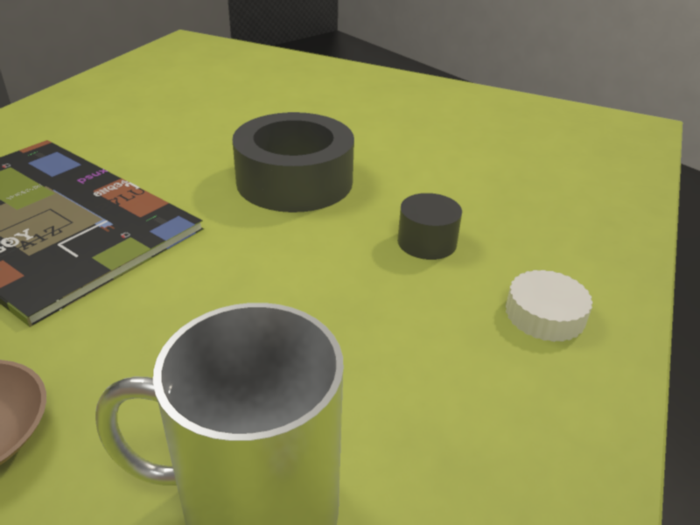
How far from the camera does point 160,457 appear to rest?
36.9cm

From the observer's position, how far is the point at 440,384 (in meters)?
0.420

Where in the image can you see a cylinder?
[429, 226]

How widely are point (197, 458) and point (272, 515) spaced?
0.154 feet

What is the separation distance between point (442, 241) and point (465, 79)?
9.669 feet

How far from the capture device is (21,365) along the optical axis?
39.5 cm

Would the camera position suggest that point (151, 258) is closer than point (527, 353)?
No

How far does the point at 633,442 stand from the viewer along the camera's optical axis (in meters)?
0.387

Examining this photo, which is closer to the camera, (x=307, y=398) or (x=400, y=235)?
(x=307, y=398)

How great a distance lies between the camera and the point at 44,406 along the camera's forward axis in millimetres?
370

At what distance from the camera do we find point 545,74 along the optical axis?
2908 millimetres

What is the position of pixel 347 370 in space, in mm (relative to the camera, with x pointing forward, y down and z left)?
(428, 73, 1)

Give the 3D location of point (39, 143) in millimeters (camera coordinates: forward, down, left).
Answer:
(658, -123, 321)

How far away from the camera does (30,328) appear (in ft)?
1.482

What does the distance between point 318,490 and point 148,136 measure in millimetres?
523

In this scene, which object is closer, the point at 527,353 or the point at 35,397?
the point at 35,397

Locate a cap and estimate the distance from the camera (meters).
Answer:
[549,305], 0.458 meters

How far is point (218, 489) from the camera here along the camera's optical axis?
26.6 cm

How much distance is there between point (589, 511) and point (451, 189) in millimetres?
349
